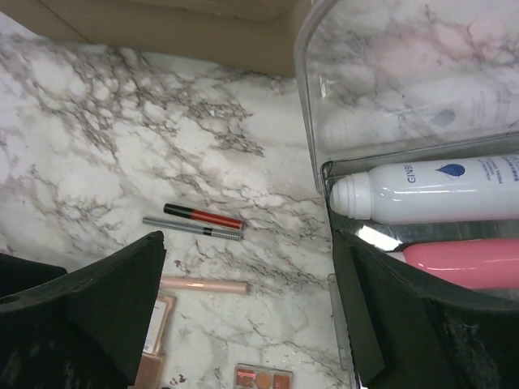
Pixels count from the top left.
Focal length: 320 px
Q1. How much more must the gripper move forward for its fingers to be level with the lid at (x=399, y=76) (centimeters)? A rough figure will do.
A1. 27 cm.

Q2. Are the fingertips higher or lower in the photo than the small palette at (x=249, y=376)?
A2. Higher.

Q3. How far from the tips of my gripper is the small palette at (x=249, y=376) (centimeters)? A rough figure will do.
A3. 28 cm.

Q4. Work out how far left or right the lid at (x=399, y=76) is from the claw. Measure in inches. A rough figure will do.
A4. 7 in right.

